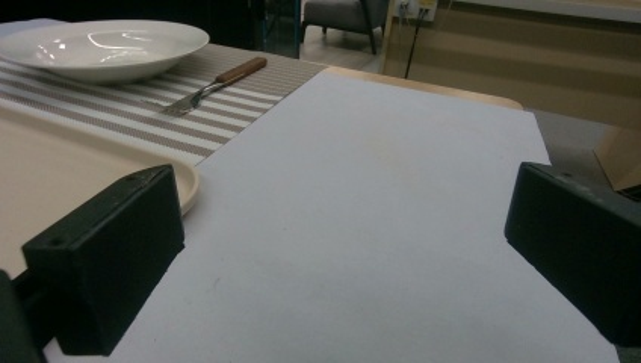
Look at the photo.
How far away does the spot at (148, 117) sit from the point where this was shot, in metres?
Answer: 0.300 metres
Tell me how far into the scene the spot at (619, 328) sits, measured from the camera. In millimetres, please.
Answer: 65 millimetres
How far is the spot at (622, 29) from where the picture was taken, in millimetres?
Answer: 1162 millimetres
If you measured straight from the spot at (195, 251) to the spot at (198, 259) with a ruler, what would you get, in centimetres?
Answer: 0.6 centimetres
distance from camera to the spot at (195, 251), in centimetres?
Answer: 17.6 centimetres
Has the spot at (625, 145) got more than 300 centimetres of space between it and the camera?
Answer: No
